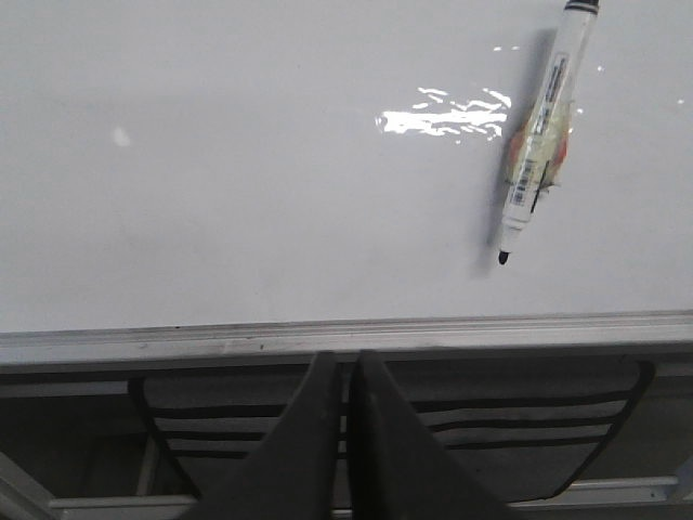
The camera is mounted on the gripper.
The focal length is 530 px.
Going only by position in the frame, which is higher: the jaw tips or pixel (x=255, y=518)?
the jaw tips
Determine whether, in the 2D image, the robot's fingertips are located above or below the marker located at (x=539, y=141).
below
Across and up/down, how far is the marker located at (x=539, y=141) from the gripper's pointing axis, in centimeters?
right: 9.7 centimeters, then up: 2.4 centimeters
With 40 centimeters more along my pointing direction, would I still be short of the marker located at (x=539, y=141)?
no
